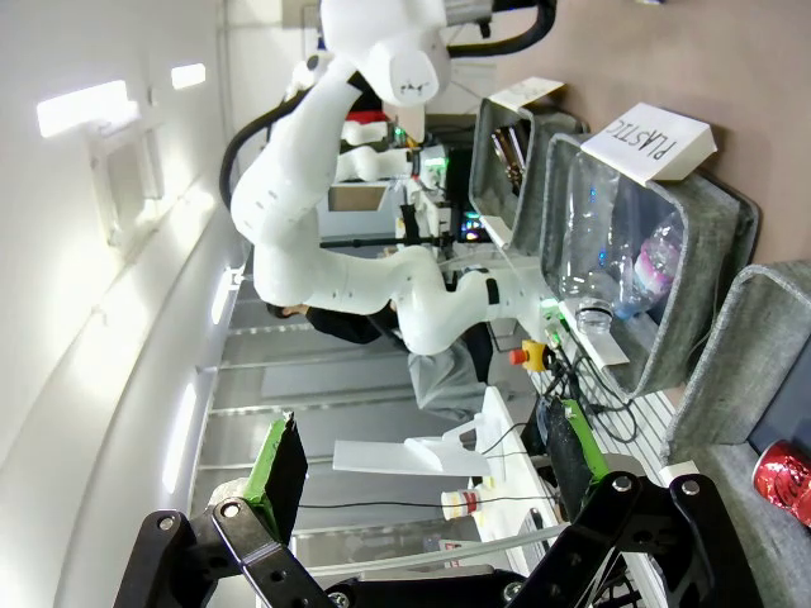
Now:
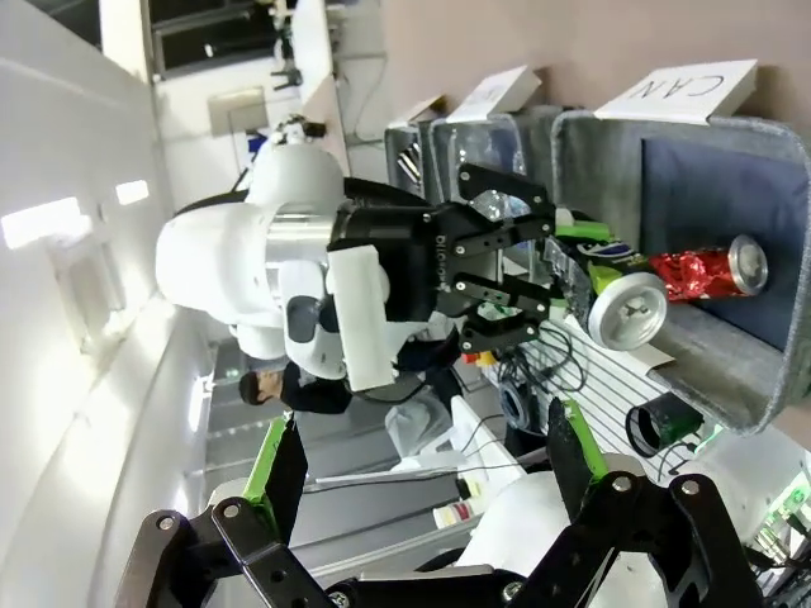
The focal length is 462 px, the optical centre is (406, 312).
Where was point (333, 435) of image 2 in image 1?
[353, 352]
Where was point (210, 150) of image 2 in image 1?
[278, 43]
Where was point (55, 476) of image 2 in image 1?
[63, 379]
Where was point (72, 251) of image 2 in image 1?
[113, 138]
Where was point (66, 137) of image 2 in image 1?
[122, 18]
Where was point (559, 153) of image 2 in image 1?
[737, 300]
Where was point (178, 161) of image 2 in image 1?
[241, 48]
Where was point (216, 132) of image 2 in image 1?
[286, 24]
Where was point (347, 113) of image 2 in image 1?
hidden
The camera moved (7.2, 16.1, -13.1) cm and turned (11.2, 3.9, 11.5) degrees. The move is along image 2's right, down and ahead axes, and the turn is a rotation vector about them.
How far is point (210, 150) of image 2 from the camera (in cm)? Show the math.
In image 1: (278, 43)
Lens distortion: too large to triangulate
Depth by eye ≈ 475.9 cm
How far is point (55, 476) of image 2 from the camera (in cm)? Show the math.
In image 1: (63, 379)
Lens distortion: too large to triangulate
Depth by eye ≈ 159.6 cm
